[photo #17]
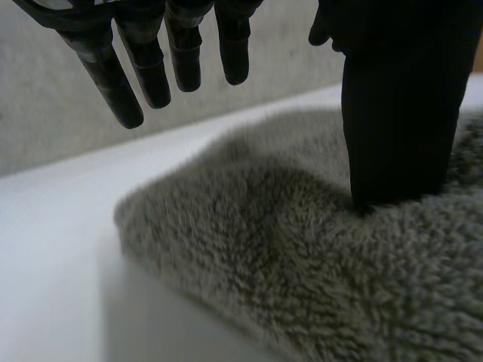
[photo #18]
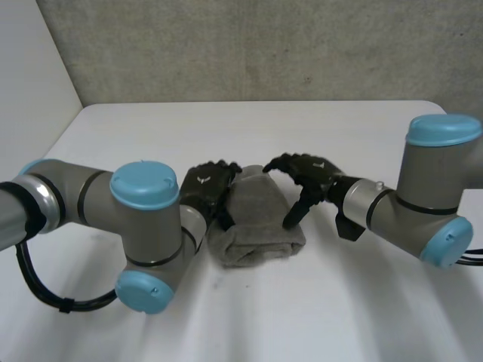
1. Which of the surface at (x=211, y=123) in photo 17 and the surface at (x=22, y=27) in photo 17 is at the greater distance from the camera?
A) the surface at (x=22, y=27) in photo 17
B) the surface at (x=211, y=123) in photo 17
B)
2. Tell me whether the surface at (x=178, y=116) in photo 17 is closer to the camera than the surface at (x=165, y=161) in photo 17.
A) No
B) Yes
A)
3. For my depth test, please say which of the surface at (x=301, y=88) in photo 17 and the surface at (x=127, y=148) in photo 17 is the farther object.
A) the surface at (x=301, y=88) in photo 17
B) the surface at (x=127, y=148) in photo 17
A)
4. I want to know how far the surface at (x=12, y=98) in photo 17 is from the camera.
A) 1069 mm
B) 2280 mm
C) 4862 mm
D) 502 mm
D)
